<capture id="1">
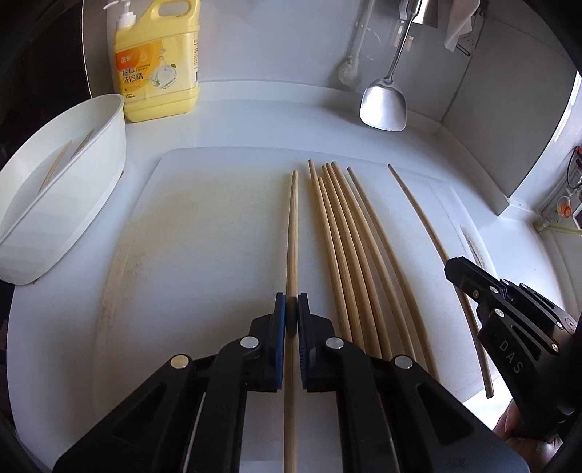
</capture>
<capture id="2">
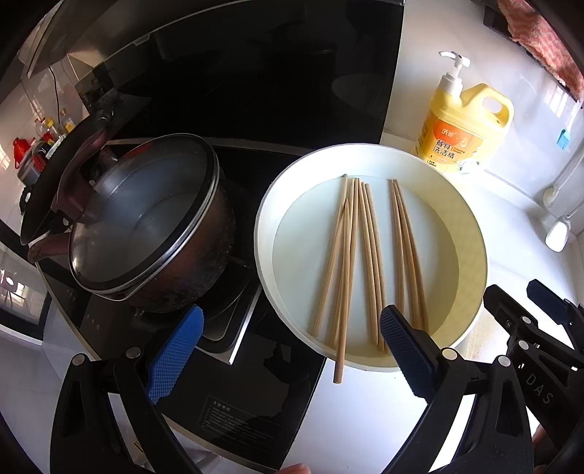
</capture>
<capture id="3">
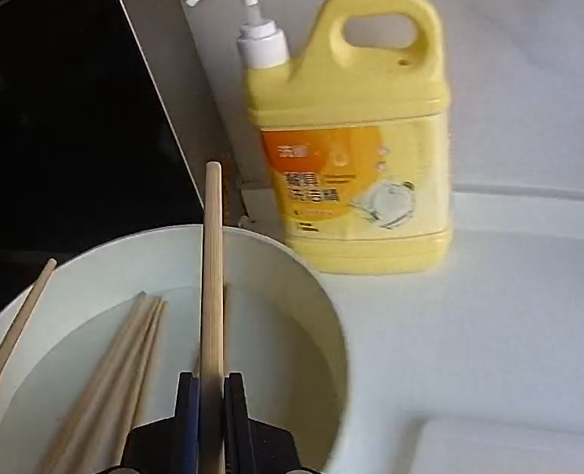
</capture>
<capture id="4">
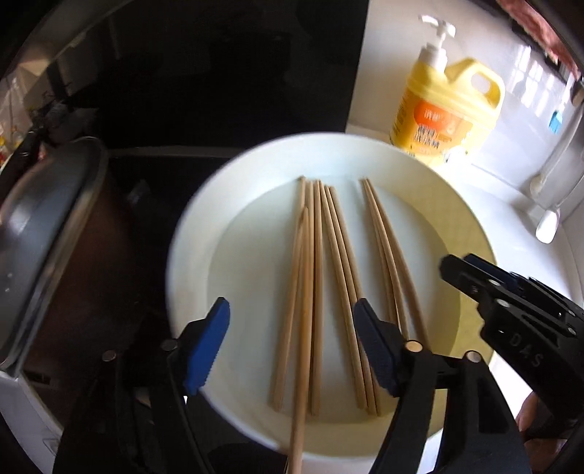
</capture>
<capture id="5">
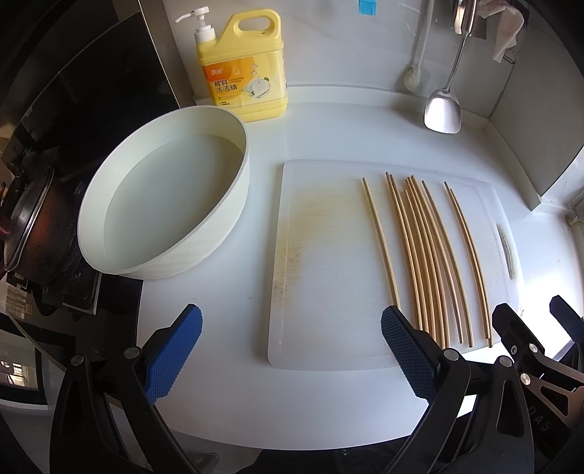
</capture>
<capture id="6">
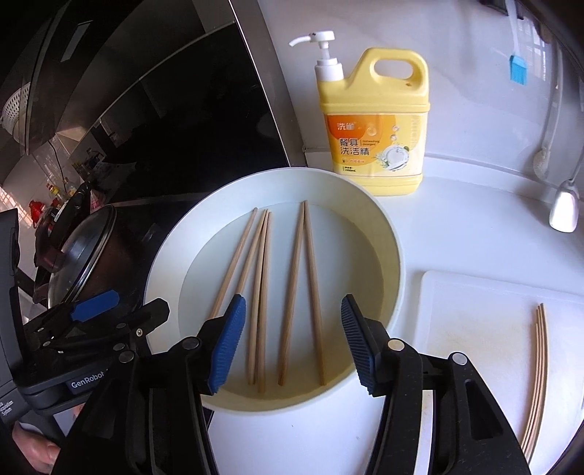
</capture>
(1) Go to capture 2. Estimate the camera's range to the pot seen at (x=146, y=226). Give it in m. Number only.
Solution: 0.263
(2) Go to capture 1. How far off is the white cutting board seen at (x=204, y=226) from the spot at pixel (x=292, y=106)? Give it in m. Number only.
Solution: 0.302
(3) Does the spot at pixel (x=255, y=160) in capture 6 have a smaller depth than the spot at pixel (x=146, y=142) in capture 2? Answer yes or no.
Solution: No
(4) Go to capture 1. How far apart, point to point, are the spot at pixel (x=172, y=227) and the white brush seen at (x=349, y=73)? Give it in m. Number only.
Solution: 0.393
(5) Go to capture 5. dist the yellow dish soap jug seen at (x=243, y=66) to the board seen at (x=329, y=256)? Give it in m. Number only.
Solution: 0.319
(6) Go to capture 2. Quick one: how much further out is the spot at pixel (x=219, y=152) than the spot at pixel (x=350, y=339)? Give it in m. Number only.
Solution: 0.194
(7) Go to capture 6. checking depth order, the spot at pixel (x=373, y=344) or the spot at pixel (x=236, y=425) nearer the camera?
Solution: spot at pixel (x=373, y=344)
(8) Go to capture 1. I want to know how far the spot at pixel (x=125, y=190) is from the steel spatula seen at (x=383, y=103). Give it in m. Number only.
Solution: 0.403
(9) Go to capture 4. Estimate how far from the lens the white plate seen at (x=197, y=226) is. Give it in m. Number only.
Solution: 0.172
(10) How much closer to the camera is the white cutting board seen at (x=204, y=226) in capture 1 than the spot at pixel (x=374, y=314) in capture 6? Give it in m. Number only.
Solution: 0.045
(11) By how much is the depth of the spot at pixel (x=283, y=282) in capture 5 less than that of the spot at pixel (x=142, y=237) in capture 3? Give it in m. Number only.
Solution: 0.119
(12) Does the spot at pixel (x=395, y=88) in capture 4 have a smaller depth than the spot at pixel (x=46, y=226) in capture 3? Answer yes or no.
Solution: Yes
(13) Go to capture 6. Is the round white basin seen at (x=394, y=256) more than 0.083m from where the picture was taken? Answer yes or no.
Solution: Yes
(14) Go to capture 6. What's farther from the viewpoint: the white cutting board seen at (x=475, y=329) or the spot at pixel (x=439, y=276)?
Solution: spot at pixel (x=439, y=276)
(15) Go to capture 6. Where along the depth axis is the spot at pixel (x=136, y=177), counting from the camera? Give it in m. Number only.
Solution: 0.476
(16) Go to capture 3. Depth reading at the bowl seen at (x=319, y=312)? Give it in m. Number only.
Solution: 0.291
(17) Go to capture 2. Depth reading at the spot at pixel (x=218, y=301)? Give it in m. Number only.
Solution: 0.236
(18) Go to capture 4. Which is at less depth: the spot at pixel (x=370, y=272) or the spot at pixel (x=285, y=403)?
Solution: spot at pixel (x=285, y=403)
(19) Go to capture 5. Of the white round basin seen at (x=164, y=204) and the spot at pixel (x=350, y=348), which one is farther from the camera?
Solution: white round basin seen at (x=164, y=204)
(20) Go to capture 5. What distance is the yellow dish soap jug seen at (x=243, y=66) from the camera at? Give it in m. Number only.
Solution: 0.267
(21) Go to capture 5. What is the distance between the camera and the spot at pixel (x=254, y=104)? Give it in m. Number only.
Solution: 0.342
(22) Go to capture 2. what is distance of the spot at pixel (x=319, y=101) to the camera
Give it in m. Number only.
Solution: 0.295
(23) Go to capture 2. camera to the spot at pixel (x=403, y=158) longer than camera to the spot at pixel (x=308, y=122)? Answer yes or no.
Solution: No
